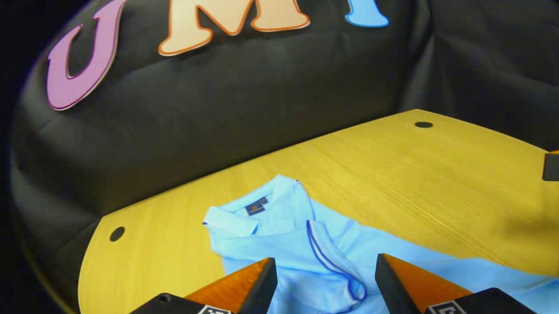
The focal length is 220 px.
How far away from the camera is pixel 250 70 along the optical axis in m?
0.425

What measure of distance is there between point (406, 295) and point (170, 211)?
16.09 inches

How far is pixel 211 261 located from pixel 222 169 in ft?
0.946

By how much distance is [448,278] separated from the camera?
0.111 metres

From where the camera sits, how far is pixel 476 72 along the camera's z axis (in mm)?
376

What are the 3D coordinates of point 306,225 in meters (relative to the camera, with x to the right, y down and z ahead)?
(0.031, 0.094, 0.246)

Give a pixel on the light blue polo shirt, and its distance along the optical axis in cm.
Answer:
(356,303), 12.9 cm

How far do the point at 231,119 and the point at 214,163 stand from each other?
0.119 meters

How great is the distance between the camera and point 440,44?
1.522 ft

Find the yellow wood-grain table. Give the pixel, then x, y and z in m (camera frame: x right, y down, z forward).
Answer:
(430, 176), at (0.227, 0.030, 0.264)

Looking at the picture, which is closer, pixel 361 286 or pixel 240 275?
pixel 240 275

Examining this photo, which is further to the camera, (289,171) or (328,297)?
(289,171)

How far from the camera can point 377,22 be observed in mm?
434

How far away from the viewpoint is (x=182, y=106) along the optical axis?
1.347 feet

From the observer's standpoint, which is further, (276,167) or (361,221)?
(276,167)

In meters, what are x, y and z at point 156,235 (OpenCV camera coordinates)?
(-0.227, 0.145, 0.307)

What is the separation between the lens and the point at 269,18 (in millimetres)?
382

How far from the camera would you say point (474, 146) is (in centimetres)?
30.2

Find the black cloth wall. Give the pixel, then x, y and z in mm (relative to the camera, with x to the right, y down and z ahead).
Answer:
[217, 117], at (-137, -97, 442)

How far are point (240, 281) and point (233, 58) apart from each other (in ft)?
1.457
